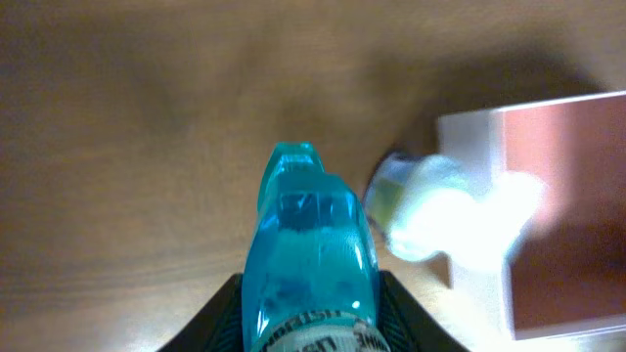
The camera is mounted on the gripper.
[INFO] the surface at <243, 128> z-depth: 31.4 cm
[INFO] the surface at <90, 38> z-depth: 29.8 cm
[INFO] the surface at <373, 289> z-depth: 8.1 cm
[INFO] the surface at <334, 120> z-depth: 31.8 cm
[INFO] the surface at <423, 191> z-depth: 21.6 cm
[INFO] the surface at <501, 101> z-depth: 32.3 cm
